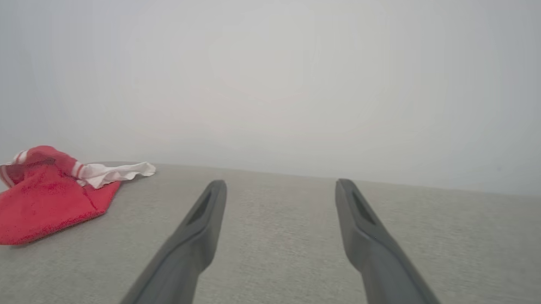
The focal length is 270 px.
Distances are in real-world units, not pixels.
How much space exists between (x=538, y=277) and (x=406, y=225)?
0.369 ft

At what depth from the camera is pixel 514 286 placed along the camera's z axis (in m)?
0.217

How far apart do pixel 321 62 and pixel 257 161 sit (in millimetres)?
247

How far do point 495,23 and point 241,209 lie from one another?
1.457ft

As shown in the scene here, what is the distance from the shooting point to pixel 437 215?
30.6cm

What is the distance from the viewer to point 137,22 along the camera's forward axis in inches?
21.33

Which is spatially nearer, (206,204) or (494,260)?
(206,204)

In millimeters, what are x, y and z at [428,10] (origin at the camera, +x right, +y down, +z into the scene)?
(234, -211, 382)

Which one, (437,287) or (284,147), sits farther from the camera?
(284,147)

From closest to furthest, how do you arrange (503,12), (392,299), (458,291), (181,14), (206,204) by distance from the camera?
(392,299)
(206,204)
(458,291)
(503,12)
(181,14)

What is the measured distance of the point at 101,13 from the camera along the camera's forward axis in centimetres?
55.9

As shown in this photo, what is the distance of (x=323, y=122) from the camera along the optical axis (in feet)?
1.665

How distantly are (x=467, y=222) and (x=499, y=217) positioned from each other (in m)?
0.039

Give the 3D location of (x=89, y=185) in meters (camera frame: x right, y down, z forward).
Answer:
(-0.293, 0.055, 0.437)

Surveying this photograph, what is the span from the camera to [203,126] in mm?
598

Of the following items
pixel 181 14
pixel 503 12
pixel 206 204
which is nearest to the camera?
pixel 206 204

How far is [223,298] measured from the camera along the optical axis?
24.2 centimetres

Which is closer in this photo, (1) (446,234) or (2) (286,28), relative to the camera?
(1) (446,234)

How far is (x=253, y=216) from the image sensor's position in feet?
1.104

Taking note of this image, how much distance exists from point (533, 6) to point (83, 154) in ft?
3.343

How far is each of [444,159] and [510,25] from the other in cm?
22.5

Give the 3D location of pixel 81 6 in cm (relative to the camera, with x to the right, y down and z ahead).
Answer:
(-41.3, -31.9, 56.8)

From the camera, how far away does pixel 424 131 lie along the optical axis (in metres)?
0.458
